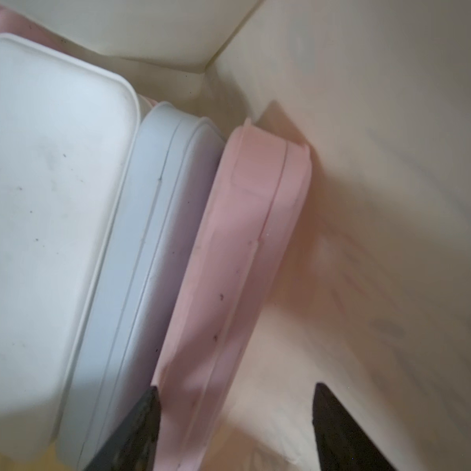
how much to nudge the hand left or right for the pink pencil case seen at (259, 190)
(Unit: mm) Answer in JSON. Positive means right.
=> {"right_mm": 10}
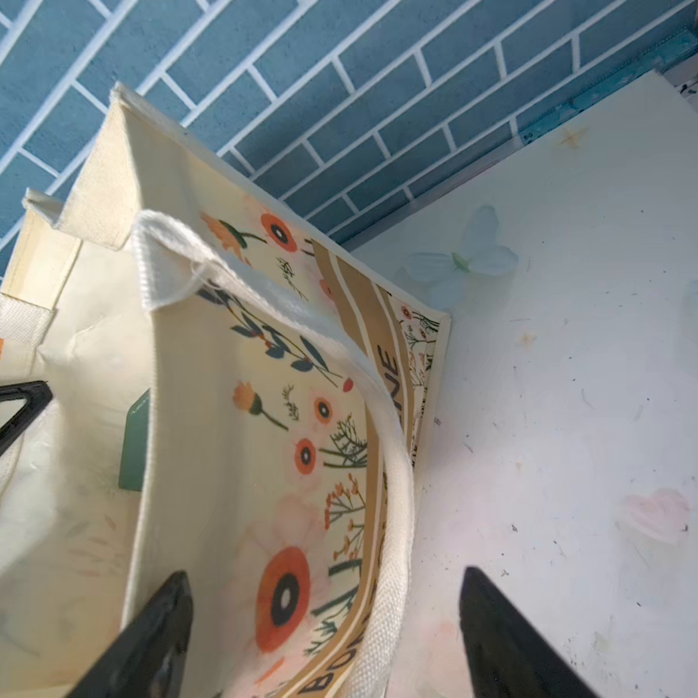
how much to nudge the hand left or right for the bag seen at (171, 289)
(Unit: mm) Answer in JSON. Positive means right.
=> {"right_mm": -41}
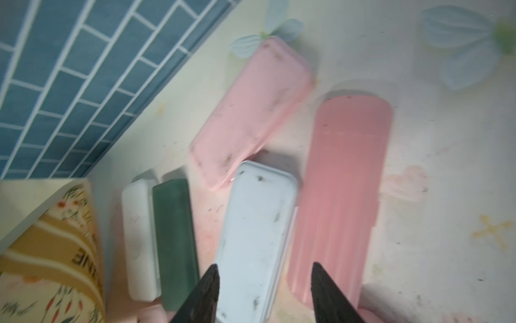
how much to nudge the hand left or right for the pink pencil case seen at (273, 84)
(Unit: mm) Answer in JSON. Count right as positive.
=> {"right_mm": 14}
